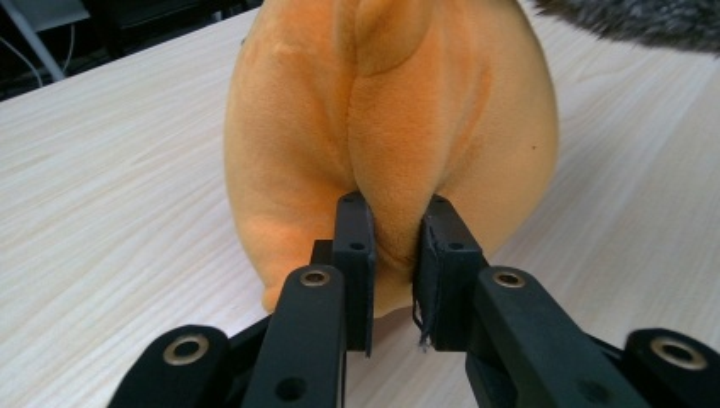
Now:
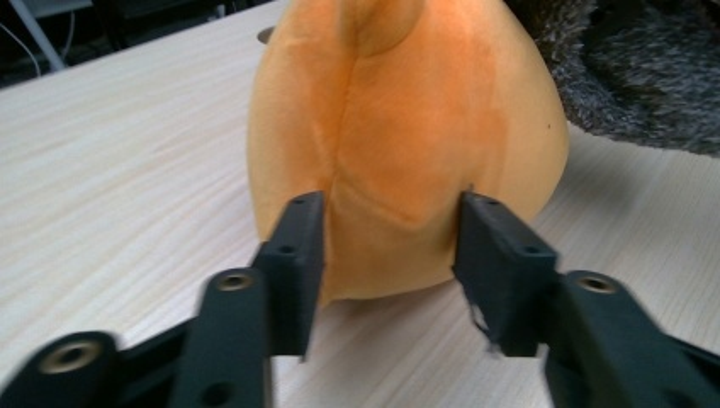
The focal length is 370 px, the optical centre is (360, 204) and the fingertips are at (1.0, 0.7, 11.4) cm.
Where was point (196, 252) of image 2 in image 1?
[171, 263]
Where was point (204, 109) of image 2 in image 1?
[187, 118]
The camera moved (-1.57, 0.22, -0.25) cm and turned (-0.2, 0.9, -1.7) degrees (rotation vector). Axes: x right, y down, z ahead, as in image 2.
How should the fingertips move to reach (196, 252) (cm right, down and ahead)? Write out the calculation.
Same point in image 1: (171, 263)
Lens distortion: small
Without the rotation = (171, 263) rotated by (0.2, -0.9, 1.7) degrees = (162, 256)
Disparity in x = 162 - 196 = -34 px
Pixels from centre = 162 - 360 = -198 px
Depth = (focal length * move right - pixels from centre * move ahead) / disparity = (370 * (-1.57) - (-198) * (-0.25)) / (-34) = (-580.9 - 49.5) / (-34) = -630.4 / (-34) = 18.5 cm
Right of the camera = (x - centre x) * depth / focal length = (196 - 360) * 18.5 / 370 = -8.2 cm
Down from the camera = (y - centre y) * depth / focal length = (252 - 204) * 18.5 / 370 = 2.4 cm
Offset = (right, down, depth) - fingertips = (-8.2, 2.4, 18.5) - (1.0, 0.7, 11.4) = (-9.2, 1.7, 7.1) cm
Between the fingers? no
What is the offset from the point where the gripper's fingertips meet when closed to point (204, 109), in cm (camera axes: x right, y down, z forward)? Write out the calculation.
Same point in image 1: (187, 118)
Lens distortion: small
Without the rotation = (187, 118) rotated by (0.2, -0.9, 1.7) degrees = (182, 111)
Disparity in x = 182 - 204 = -22 px
Pixels from centre = 182 - 360 = -178 px
Depth = (focal length * move right - pixels from centre * move ahead) / disparity = (370 * (-1.57) - (-178) * (-0.25)) / (-22) = (-580.9 - 44.5) / (-22) = -625.4 / (-22) = 28.4 cm
Right of the camera = (x - centre x) * depth / focal length = (204 - 360) * 28.4 / 370 = -12.0 cm
Down from the camera = (y - centre y) * depth / focal length = (109 - 204) * 28.4 / 370 = -7.3 cm
Offset = (right, down, depth) - fingertips = (-12.0, -7.3, 28.4) - (1.0, 0.7, 11.4) = (-13.0, -8.0, 17.0) cm
Between the fingers? no
